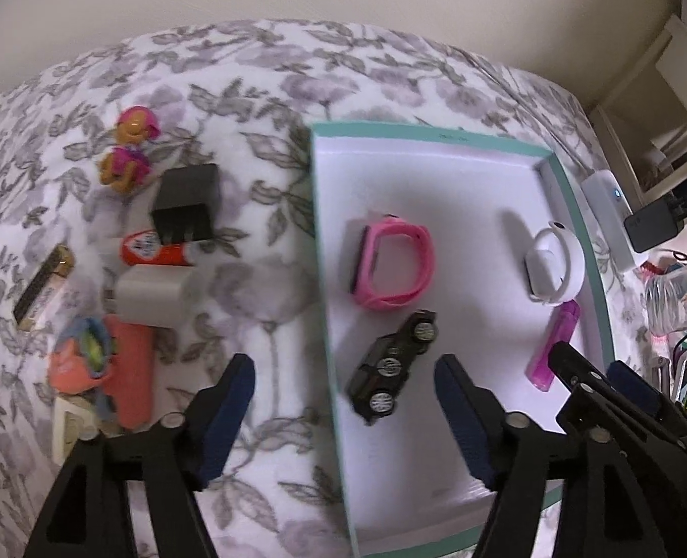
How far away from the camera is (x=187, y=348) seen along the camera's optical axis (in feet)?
0.567

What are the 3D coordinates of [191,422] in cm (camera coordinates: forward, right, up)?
(7.3, -4.2, -4.0)

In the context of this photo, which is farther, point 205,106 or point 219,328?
point 205,106

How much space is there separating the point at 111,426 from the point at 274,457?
111mm

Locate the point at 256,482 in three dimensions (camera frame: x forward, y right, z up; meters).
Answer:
(0.154, -0.053, -0.124)

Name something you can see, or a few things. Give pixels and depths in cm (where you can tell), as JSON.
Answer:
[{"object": "pink watch band", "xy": [392, 263]}, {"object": "gold lighter", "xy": [44, 285]}, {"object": "black plug", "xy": [188, 205], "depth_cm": 15.3}, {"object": "white charger", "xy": [155, 295], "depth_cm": 14.1}, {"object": "purple lighter", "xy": [541, 371], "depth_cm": 18.6}, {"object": "orange tube", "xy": [155, 247], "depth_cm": 16.9}]

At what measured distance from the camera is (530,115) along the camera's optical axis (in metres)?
0.279

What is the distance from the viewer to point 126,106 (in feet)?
0.699

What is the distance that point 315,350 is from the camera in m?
0.183

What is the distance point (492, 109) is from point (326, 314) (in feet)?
0.933

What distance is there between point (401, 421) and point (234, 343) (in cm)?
11.2

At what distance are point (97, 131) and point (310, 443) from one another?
32.8 centimetres

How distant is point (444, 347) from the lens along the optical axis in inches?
7.49

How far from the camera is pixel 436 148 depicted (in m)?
0.229

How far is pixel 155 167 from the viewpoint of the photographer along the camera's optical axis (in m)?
0.204

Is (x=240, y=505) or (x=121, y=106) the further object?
(x=121, y=106)

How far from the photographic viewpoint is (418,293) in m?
0.183

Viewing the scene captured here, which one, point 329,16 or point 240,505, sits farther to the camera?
point 329,16
